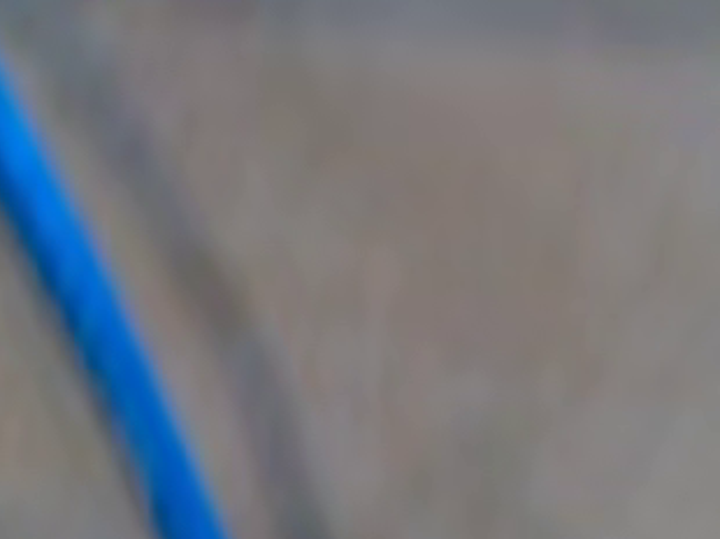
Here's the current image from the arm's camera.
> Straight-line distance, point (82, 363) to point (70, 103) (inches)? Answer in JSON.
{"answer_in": 1.5}
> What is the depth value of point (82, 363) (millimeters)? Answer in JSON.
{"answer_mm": 207}
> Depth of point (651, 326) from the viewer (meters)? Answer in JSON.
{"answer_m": 0.207}
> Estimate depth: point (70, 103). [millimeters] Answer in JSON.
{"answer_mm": 195}
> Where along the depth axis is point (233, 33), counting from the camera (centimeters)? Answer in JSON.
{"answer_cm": 19.2}
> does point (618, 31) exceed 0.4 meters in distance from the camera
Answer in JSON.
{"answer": false}
